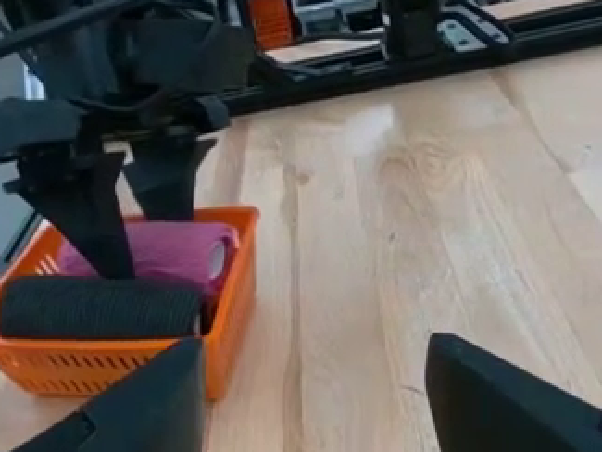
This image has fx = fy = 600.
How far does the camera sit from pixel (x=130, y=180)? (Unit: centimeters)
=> 35.5 cm
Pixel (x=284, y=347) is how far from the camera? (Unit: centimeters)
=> 33.2 cm
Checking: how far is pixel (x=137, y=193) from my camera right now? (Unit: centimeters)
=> 35.5 cm
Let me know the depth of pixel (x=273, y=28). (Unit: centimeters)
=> 289.8 cm
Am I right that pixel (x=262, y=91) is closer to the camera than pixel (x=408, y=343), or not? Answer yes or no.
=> no
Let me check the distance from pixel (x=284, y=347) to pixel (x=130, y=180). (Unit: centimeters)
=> 13.5 cm
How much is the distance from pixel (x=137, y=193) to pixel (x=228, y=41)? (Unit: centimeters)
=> 11.3 cm
